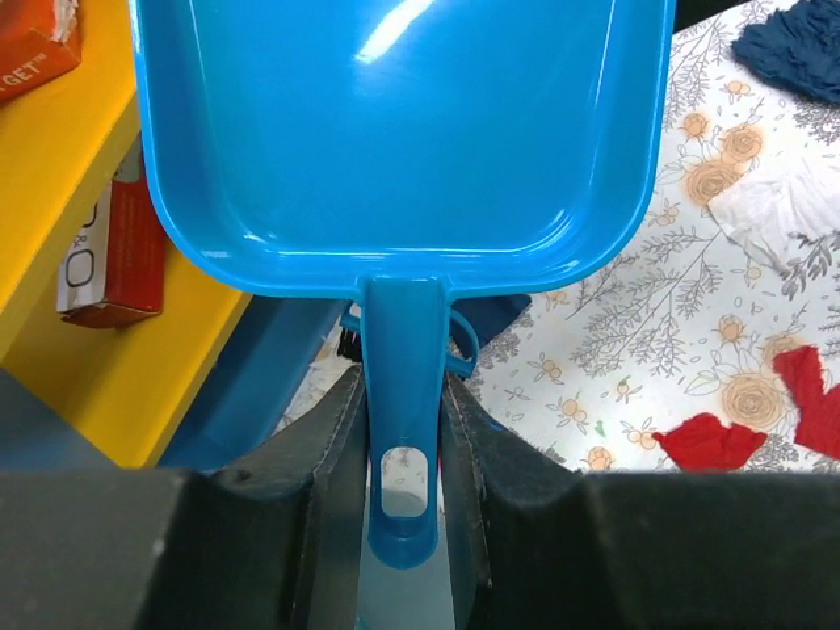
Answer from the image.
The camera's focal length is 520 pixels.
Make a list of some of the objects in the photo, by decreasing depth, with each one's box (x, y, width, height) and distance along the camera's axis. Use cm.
dark blue cloth: [731, 0, 109, 104], 40.8 cm
white cloth: [709, 151, 131, 122], 38.9 cm
red cloth: [654, 413, 112, 58], 37.4 cm
red cloth: [773, 346, 67, 113], 35.7 cm
yellow shelf: [4, 247, 245, 220], 34.5 cm
red cardboard box: [58, 139, 107, 189], 32.1 cm
yellow shelf: [0, 0, 139, 357], 22.3 cm

